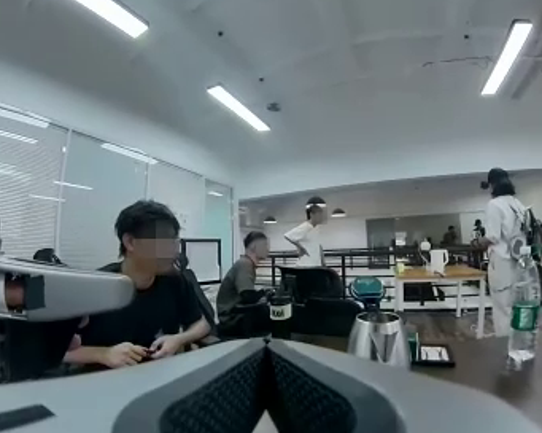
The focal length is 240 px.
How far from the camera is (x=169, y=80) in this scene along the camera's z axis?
3.136 meters

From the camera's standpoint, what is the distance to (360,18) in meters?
2.381

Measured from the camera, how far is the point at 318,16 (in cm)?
241.4

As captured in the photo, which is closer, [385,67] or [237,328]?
[237,328]

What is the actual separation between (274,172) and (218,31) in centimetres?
267.8

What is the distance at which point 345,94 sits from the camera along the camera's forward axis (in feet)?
12.379

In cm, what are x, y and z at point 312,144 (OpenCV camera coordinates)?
(77.8, -137.2, 443.2)

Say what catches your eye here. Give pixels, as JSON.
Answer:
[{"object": "bottle", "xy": [523, 317]}]

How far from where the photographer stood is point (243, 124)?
178.82 inches

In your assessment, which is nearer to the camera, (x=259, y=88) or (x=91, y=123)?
(x=91, y=123)

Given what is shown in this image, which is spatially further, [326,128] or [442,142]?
[326,128]

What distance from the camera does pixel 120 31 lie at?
85.19 inches

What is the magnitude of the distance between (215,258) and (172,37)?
8.885 ft

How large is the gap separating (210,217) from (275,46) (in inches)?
110.11

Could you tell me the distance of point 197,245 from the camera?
224.1cm

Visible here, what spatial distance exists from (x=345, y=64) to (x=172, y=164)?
2.975 meters

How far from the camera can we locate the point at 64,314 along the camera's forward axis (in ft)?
0.363

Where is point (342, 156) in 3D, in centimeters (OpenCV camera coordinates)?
(127.6, -107.3, 416.0)
